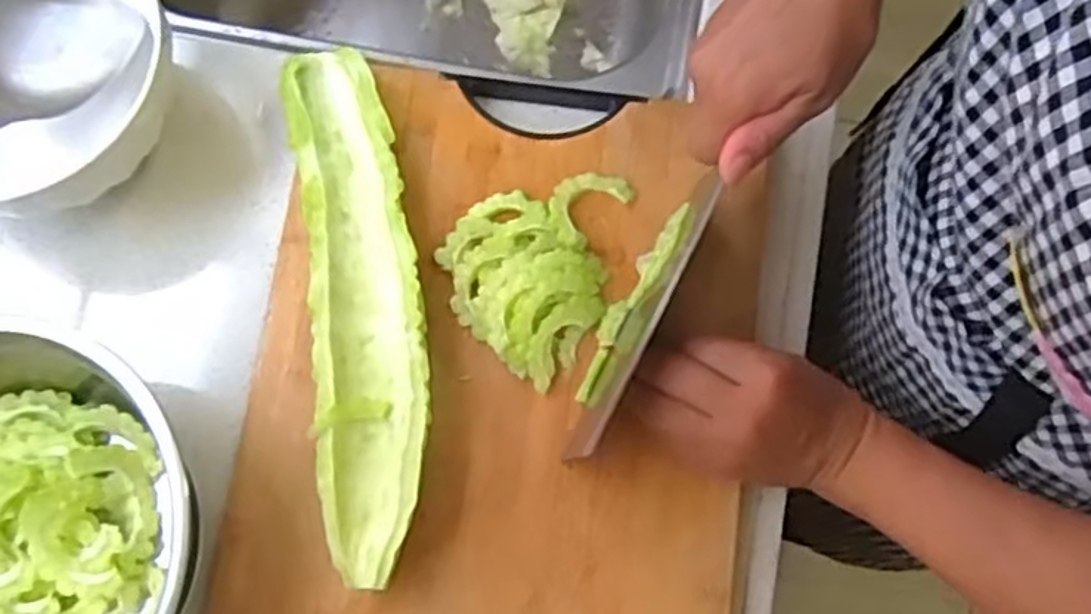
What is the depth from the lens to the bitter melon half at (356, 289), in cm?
47.2
